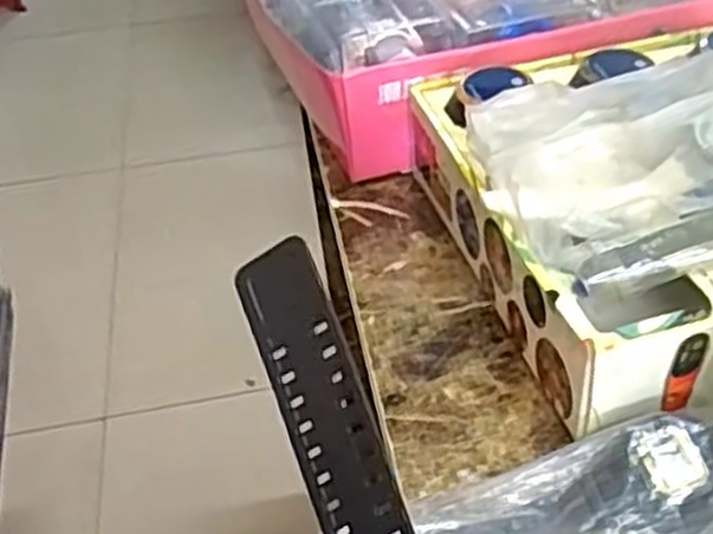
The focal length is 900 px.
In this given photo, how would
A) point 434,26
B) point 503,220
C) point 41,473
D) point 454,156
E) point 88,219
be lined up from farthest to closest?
point 88,219 > point 41,473 > point 434,26 > point 454,156 > point 503,220

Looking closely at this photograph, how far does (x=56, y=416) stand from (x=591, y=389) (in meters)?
1.320

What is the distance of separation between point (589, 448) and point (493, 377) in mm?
79

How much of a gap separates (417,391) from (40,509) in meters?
1.181

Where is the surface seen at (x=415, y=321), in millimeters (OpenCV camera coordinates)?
(32, 30, 482)

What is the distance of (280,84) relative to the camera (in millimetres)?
2356

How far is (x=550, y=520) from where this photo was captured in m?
0.362

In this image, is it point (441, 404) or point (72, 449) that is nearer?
point (441, 404)

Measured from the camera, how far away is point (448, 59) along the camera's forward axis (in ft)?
1.793

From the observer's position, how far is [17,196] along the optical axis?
2.089m

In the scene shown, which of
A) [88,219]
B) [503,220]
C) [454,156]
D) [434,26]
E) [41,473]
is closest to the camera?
[503,220]

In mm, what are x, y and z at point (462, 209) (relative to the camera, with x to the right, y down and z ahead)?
(61, -32, 508)

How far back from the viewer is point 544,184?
42.7 cm

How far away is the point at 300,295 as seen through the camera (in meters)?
0.220

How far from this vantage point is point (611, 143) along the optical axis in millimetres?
462

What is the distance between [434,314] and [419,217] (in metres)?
0.087

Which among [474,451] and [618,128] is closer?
[474,451]

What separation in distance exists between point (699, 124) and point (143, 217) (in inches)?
69.33

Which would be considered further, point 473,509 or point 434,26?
point 434,26

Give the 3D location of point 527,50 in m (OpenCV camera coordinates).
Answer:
(0.106, -0.133, 0.557)

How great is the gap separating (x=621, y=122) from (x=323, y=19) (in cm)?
21.8

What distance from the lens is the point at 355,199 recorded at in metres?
0.578

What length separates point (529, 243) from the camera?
0.421 metres
